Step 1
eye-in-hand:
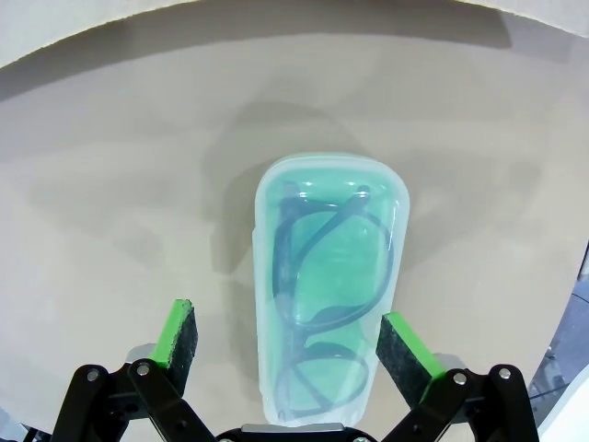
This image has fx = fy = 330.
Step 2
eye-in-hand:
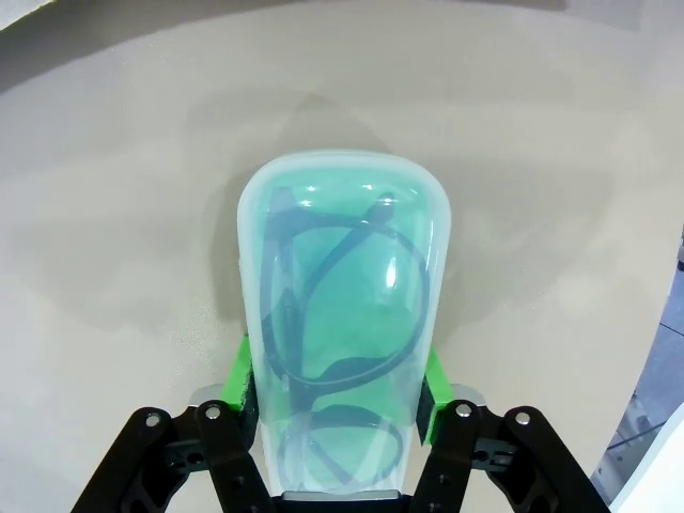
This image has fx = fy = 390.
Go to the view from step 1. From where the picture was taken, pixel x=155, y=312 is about 17.4 cm away.
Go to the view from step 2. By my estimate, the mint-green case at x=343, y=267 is 10.6 cm from the camera.
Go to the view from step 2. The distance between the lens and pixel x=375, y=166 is 10.2 cm.
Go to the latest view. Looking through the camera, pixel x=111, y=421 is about 16.5 cm away.
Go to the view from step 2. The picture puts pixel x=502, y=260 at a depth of 14.2 cm.
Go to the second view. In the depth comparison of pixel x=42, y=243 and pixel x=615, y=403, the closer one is pixel x=42, y=243.
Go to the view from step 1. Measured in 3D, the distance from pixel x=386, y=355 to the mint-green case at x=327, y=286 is 4.0 cm.
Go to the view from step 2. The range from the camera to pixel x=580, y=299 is 15.4 cm.
